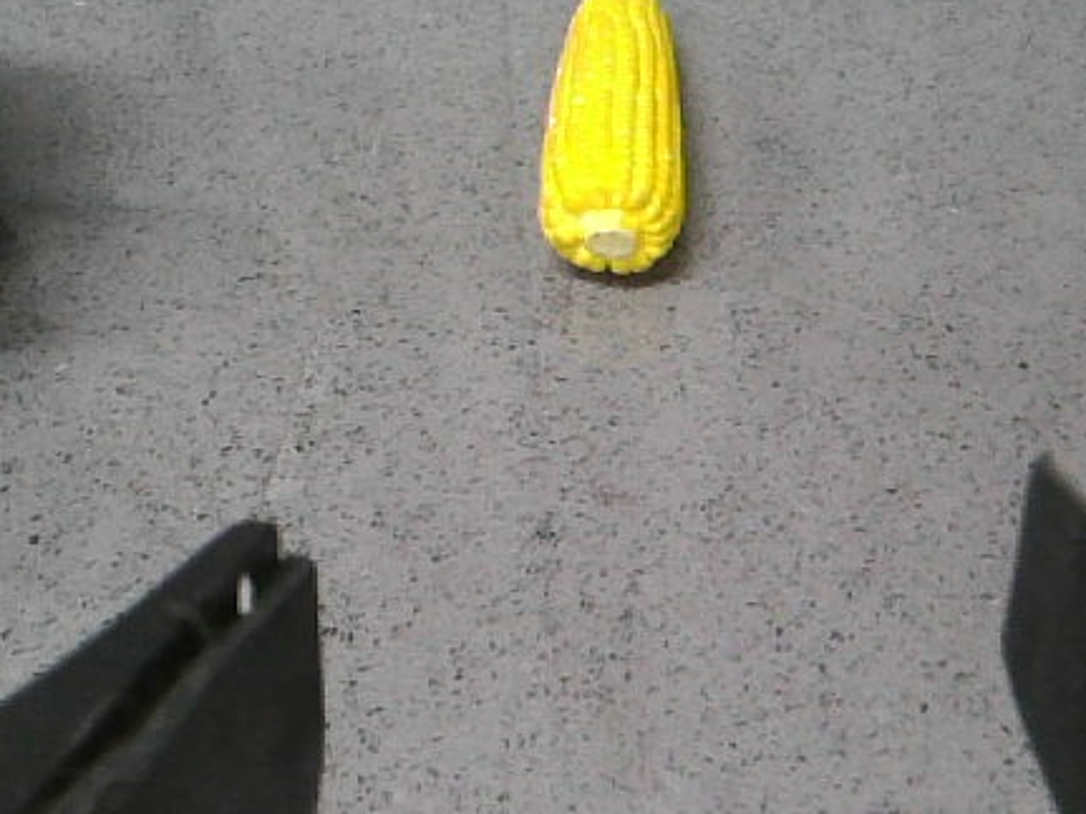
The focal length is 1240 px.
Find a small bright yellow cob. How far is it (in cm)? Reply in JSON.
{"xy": [616, 149], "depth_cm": 43.2}
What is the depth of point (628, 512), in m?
0.37
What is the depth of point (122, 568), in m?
0.35
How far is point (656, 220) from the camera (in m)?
0.42
